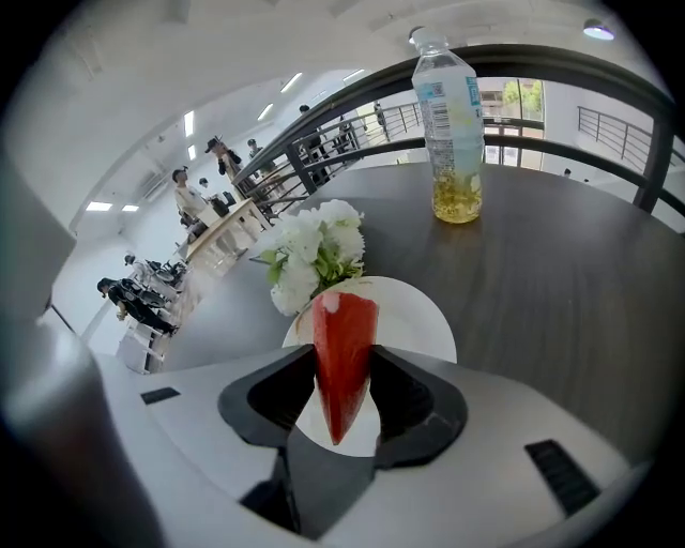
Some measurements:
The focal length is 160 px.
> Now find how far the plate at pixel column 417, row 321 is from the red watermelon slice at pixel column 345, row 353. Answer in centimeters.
7.4cm.
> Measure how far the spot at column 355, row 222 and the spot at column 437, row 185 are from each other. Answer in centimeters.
11.0cm.
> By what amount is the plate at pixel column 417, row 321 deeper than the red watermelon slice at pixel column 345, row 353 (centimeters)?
4.2cm.
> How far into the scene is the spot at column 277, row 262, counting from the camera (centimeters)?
16.9cm.
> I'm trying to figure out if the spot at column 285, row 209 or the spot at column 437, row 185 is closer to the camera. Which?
The spot at column 437, row 185.
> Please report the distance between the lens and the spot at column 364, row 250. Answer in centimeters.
21.4cm.
